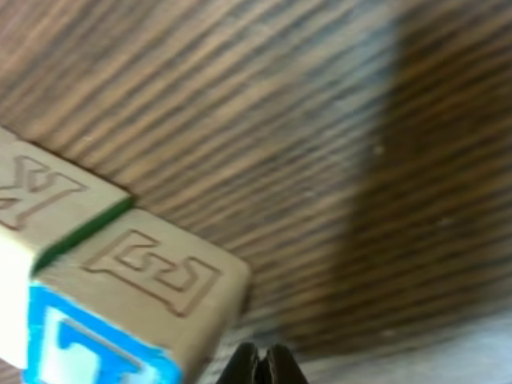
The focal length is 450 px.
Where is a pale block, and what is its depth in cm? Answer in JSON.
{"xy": [135, 301], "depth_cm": 8.0}
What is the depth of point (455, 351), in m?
0.086
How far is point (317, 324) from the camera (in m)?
0.095
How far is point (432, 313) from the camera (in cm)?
8.5
